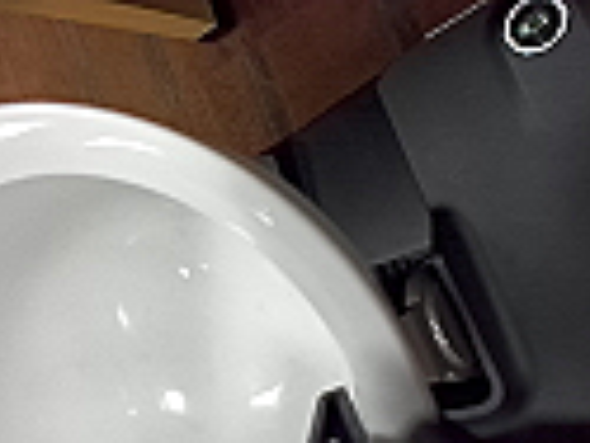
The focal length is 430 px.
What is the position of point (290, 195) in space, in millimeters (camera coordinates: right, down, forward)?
(-1, -7, 121)

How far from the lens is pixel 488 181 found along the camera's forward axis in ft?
1.454

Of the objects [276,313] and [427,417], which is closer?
[427,417]

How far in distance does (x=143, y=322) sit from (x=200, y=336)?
24 millimetres

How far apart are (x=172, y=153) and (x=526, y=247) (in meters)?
0.411

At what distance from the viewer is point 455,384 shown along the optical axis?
19.27 inches

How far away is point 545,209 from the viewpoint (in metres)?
0.416

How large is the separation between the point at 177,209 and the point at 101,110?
4.9 centimetres

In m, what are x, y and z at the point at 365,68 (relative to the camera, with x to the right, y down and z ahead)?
(0.132, -0.287, 0.793)

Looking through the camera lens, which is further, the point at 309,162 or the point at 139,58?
the point at 139,58

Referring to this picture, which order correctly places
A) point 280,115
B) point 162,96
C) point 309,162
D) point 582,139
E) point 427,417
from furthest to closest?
1. point 162,96
2. point 280,115
3. point 309,162
4. point 582,139
5. point 427,417

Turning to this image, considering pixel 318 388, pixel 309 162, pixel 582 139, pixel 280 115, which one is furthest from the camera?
pixel 280 115

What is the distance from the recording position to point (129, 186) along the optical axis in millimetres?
153

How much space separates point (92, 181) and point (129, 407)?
0.296ft

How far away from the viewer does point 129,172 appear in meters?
0.126

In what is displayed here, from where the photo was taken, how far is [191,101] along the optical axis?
1.070 m

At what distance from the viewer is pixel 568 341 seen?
16.12 inches

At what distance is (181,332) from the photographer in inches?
6.66

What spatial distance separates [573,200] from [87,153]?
0.428 metres

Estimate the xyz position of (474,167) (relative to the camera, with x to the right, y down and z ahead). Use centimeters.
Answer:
(19.1, -5.8, 45.0)

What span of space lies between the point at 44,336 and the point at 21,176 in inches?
2.62

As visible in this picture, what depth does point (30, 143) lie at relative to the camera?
129 mm

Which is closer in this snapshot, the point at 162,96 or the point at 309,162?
the point at 309,162
